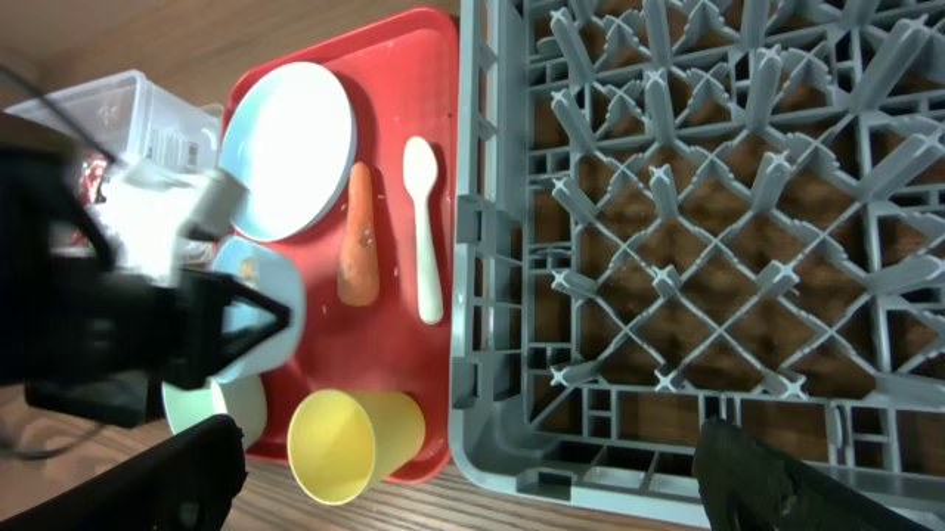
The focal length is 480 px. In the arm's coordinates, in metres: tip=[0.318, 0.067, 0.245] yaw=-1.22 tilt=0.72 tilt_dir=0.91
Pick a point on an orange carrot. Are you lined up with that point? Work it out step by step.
Orange carrot: pixel (358, 235)
Spot straight below the gripper: (627, 373)
Offset right in the image ≈ -0.212 m
Offset up in the image ≈ 0.108 m
Image right, in the arm's axes = (cos(yaw), sin(yaw)) = (cos(-1.22), sin(-1.22)) = (0.344, -0.939)
Image up, in the arm's axes = (-sin(yaw), cos(yaw)) = (0.939, 0.344)
Move = offset right × image right + offset up × image up = -0.212 × (0.344, -0.939) + 0.108 × (0.939, 0.344) = (0.028, 0.236) m
Target = tip + move = (0.318, 0.067) + (0.028, 0.236) = (0.346, 0.303) m
Length of the move = √(0.028² + 0.236²) = 0.238 m
Lined up (within 0.02 m)? 0.238 ≥ 0.02, so no
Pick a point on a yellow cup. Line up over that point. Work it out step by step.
Yellow cup: pixel (355, 440)
Spot straight below the gripper: (627, 373)
Offset right in the image ≈ -0.204 m
Offset up in the image ≈ -0.058 m
Image right, in the arm's axes = (cos(yaw), sin(yaw)) = (cos(-1.22), sin(-1.22)) = (0.344, -0.939)
Image up, in the arm's axes = (-sin(yaw), cos(yaw)) = (0.939, 0.344)
Move = offset right × image right + offset up × image up = -0.204 × (0.344, -0.939) + (-0.058) × (0.939, 0.344) = (-0.125, 0.172) m
Target = tip + move = (0.318, 0.067) + (-0.125, 0.172) = (0.193, 0.239) m
Length of the move = √((-0.125)² + 0.172²) = 0.213 m
Lined up to begin with (within 0.02 m)? 0.213 ≥ 0.02, so no
